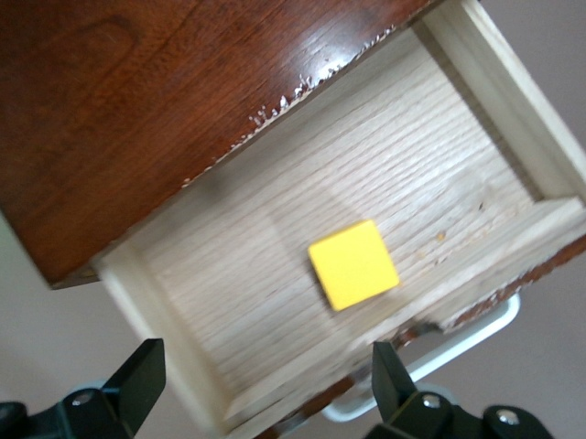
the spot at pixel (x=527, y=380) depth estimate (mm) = 378
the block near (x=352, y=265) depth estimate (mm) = 243
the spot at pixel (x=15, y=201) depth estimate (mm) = 228
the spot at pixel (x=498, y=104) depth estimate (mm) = 259
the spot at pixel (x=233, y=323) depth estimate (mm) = 302
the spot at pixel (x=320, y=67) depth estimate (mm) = 205
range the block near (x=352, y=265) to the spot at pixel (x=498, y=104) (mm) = 162
